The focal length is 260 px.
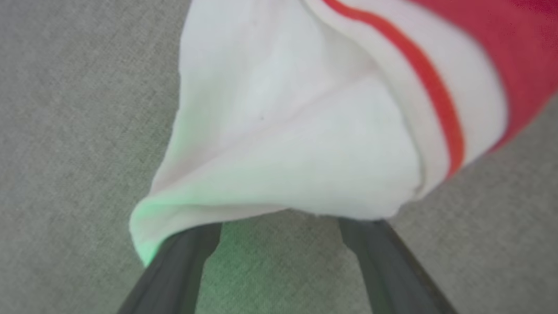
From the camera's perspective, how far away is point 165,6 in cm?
11.8

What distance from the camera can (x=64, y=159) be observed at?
0.13 m

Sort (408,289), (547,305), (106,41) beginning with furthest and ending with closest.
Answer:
(106,41) → (547,305) → (408,289)

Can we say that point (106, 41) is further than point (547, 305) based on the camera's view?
Yes

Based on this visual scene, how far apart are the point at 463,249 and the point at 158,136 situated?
0.14 meters

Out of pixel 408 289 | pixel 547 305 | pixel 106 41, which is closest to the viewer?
pixel 408 289

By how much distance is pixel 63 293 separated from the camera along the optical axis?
129mm

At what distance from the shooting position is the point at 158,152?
0.389 ft

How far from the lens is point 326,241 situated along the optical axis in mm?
106

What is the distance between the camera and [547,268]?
0.10 metres

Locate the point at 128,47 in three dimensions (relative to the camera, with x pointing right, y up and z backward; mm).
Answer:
(-74, 54, -122)

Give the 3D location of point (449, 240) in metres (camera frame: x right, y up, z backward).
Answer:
(0.066, -0.033, -0.100)

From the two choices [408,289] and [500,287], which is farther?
[500,287]

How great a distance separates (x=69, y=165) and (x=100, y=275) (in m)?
0.06

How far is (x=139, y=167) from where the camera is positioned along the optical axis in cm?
12.0

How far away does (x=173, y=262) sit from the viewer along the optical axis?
67mm

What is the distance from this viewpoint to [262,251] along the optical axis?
0.361ft

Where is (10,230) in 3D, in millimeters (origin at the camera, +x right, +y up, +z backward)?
(-146, -40, -137)

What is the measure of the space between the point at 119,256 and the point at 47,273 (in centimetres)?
4.7

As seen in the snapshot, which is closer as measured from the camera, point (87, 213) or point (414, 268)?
point (414, 268)

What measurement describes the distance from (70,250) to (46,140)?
0.06 metres

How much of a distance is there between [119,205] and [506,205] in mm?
165

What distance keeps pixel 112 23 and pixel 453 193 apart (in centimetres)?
17.6
